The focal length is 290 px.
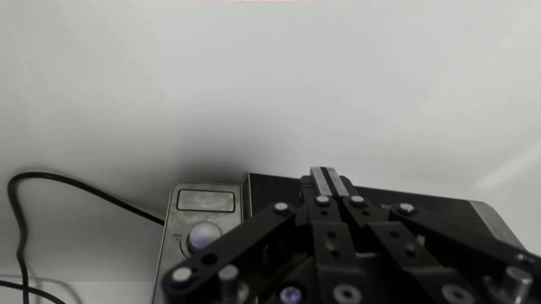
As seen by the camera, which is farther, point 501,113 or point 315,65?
point 501,113

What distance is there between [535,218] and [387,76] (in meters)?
0.459

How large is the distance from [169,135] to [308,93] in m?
0.145

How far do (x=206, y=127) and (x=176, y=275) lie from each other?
21.9 centimetres

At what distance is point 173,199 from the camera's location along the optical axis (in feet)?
0.995

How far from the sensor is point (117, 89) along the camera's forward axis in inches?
9.99

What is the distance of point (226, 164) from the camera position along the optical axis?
331 mm

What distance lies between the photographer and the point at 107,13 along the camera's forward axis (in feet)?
0.692

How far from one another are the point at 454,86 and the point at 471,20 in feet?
0.216

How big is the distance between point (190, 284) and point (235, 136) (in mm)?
228

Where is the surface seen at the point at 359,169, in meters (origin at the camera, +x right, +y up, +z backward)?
(0.117, -0.022, -0.361)

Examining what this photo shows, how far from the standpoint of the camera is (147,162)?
1.039 feet

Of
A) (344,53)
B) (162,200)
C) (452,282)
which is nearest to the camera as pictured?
(452,282)

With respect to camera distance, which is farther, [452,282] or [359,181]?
[359,181]

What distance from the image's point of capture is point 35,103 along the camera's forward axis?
0.255 metres

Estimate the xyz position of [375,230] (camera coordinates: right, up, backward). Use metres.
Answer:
(0.038, -0.028, -0.101)

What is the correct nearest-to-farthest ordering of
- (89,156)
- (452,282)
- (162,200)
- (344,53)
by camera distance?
(452,282) → (344,53) → (89,156) → (162,200)

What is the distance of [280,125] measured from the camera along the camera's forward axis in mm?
299

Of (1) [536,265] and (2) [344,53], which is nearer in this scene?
(1) [536,265]

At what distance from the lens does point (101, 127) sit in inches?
11.01

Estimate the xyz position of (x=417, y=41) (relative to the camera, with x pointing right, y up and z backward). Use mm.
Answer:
(131, 96, -250)

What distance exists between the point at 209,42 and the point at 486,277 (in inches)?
8.76

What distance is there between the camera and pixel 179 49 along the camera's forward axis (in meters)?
0.235
